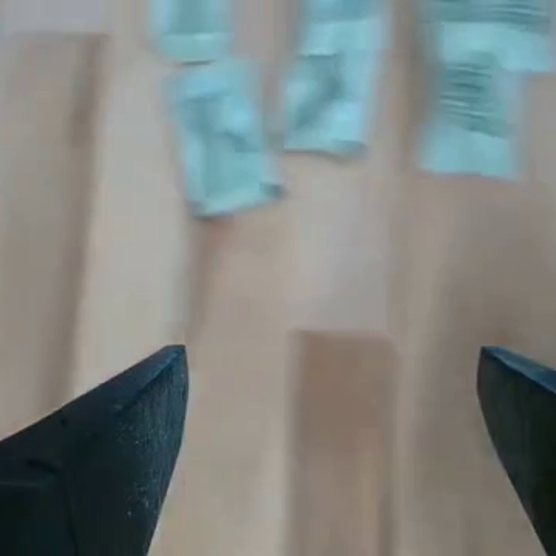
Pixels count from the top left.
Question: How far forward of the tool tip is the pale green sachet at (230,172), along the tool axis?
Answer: 111 mm

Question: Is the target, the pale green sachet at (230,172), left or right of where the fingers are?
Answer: left

